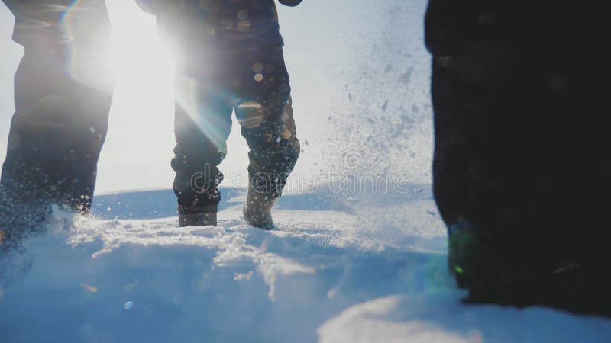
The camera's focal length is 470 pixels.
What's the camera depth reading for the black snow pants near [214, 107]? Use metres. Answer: 1.87
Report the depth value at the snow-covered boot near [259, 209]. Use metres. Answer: 1.99
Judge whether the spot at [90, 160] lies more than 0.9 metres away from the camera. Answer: Yes.
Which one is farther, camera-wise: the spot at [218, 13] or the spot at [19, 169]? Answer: spot at [218, 13]
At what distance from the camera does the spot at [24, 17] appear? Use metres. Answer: 1.45
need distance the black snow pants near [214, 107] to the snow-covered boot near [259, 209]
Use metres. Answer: 0.47
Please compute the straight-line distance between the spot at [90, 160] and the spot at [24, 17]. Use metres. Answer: 0.48
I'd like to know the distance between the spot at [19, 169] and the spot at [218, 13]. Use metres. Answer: 0.90
